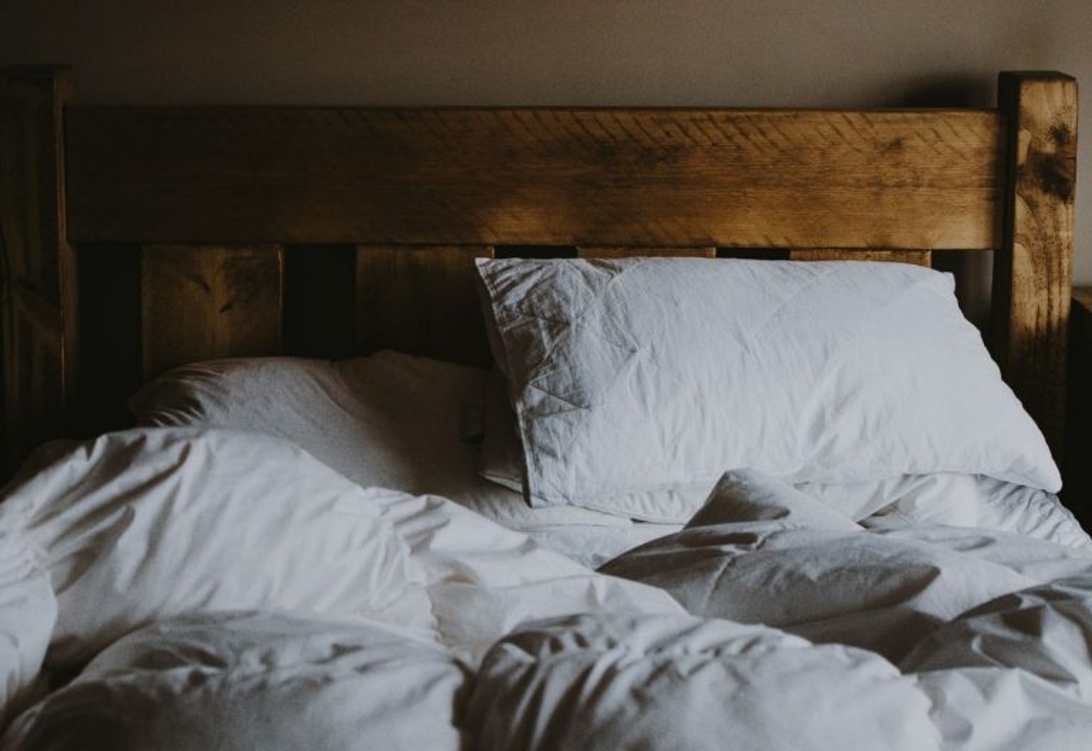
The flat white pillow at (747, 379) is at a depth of 2.6 m.
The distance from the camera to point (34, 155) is 2.9 m.
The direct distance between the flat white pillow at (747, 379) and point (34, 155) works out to 1.1 m.
